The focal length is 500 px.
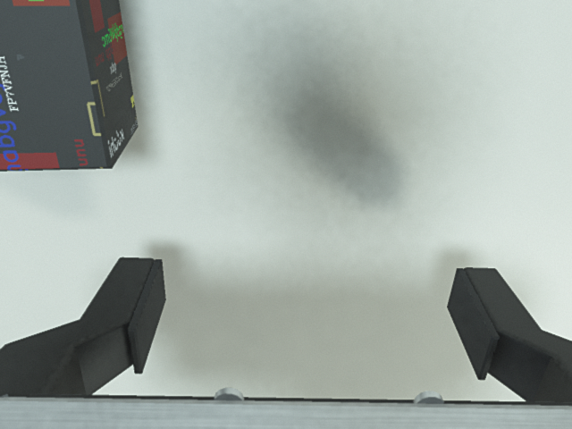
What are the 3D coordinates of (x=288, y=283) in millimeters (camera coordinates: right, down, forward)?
(1, 23, 167)

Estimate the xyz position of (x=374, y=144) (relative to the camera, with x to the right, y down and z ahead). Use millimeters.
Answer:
(26, -20, 146)

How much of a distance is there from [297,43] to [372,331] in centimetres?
10.3

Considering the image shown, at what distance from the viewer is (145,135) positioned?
14.0 centimetres

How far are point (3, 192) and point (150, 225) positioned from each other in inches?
1.64

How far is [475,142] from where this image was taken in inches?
5.79

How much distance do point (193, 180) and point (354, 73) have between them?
0.06 metres

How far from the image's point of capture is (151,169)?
14.5 centimetres

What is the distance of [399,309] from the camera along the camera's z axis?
0.18 metres

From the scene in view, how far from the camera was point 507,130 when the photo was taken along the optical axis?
0.15 meters

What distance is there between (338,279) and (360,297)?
1.1 centimetres

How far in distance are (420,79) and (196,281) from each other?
3.65 inches

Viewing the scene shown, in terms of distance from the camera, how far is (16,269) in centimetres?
15.9

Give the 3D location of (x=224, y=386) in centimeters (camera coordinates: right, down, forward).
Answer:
(-2.3, 6.4, 18.8)

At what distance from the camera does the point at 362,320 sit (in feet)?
0.58

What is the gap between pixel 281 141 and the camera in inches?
5.65

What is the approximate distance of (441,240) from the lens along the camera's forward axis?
0.16 m
